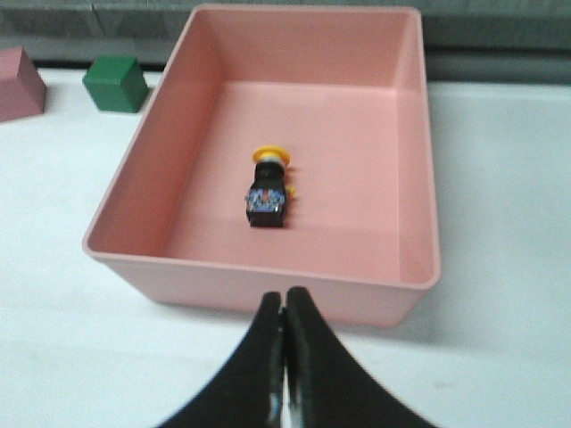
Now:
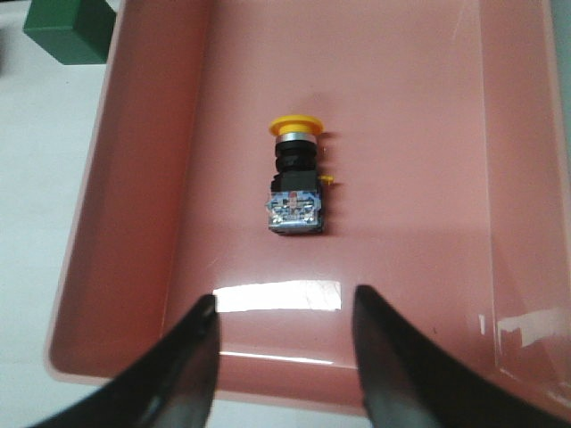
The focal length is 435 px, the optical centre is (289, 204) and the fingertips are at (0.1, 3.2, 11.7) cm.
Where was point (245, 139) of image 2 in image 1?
[233, 167]
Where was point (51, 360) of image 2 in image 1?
[88, 244]
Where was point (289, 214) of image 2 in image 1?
[261, 205]
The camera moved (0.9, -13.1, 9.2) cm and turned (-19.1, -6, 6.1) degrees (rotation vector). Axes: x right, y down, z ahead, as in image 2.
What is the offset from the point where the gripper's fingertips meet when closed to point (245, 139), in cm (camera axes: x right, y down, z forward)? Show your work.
Match in image 1: (233, 167)
Lens distortion: small
Corrected for the turn = (233, 167) rotated by (19.1, 6, -6.1) degrees = (264, 16)
Disparity in y = 16 - 139 = -123 px
Pixels from centre = 16 - 204 = -188 px
Depth = (focal length × move down - pixels from centre × move ahead) / disparity = (435 × (-13.1) - (-188) × 9.2) / (-123) = (-5698.5 - (-1729.6)) / (-123) = -3968.9 / (-123) = 32.3 cm
Right of the camera = (x - centre x) × depth / focal length = (245 - 289) × 32.3 / 435 = -3.3 cm
Down from the camera = (y - centre y) × depth / focal length = (139 - 204) × 32.3 / 435 = -4.8 cm
From the fingertips = (right, down, depth) - fingertips = (-3.3, -4.8, 32.3) - (0.1, 3.2, 11.7) = (-3.4, -8.0, 20.6) cm
Between the fingers? no
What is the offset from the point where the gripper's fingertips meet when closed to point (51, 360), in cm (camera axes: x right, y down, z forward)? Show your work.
Match in image 1: (88, 244)
Lens distortion: small
Corrected for the turn = (88, 244) rotated by (19.1, 6, -6.1) degrees = (136, 117)
Disparity in y = 117 - 360 = -243 px
Pixels from centre = 117 - 204 = -87 px
Depth = (focal length × move down - pixels from centre × move ahead) / disparity = (435 × (-13.1) - (-87) × 9.2) / (-243) = (-5698.5 - (-800.4)) / (-243) = -4898.1 / (-243) = 20.2 cm
Right of the camera ≈ -10.9 cm
Down from the camera ≈ 7.1 cm
From the fingertips = (right, down, depth) - fingertips = (-10.9, 7.1, 20.2) - (0.1, 3.2, 11.7) = (-11.0, 3.9, 8.5) cm
Between the fingers? no
